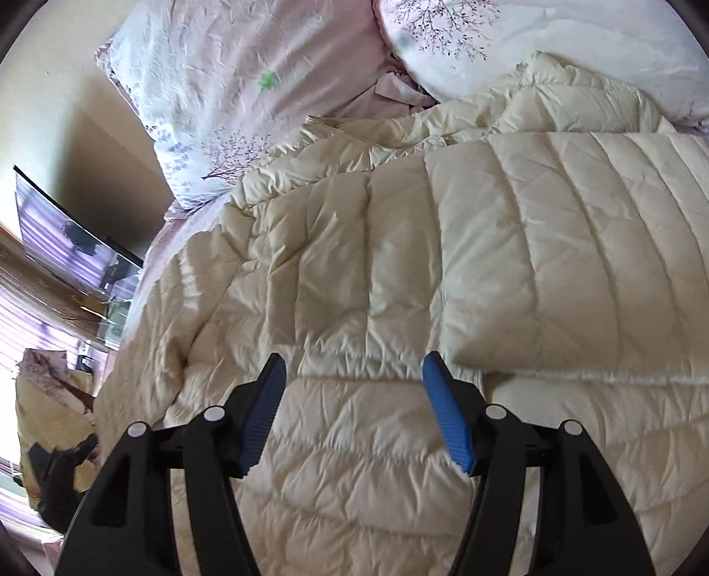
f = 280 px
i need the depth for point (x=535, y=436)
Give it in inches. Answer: approx. 2.5 inches
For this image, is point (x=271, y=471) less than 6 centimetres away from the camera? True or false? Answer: false
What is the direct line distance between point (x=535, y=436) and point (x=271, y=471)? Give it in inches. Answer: approx. 5.9 inches
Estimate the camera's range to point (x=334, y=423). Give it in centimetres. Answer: approx. 14.1 centimetres
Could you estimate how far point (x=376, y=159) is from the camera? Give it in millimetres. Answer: approx. 229 millimetres
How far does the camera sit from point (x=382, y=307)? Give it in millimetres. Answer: approx. 163 millimetres
